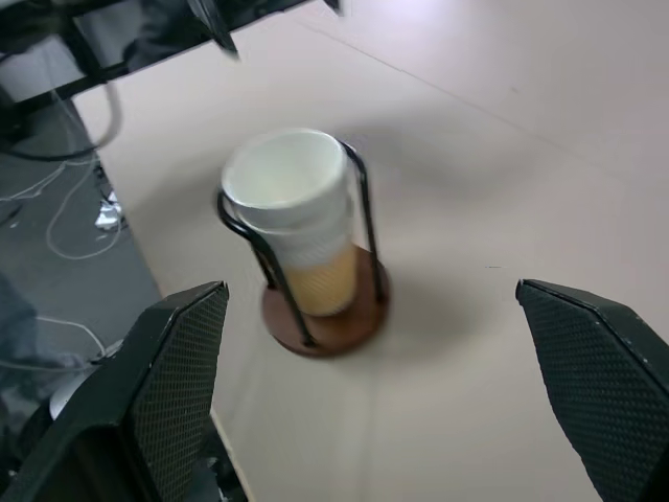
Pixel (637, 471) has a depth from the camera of 6.3 cm.
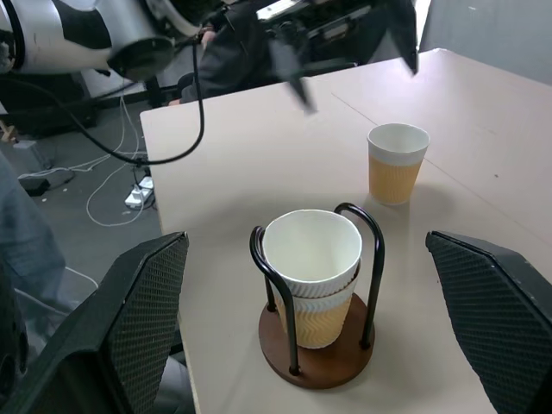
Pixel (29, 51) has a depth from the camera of 28.6 cm.
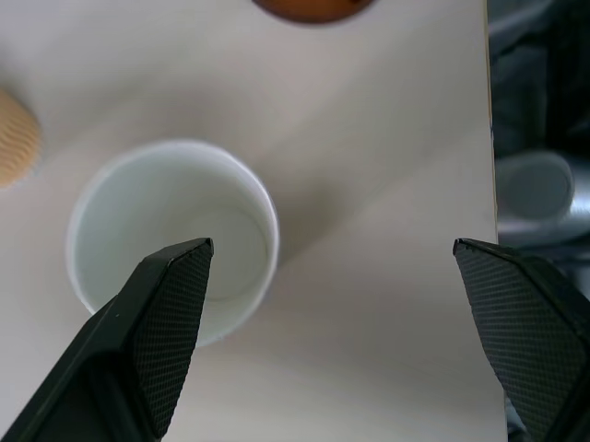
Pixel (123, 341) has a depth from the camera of 5.8 cm.
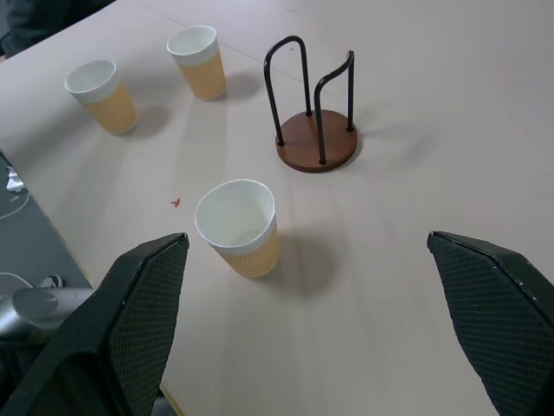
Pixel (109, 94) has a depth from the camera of 45.4 cm.
